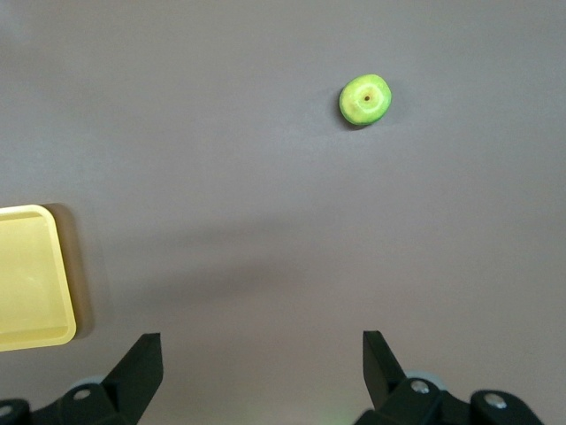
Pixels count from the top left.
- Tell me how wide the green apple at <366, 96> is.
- 8.1 centimeters.
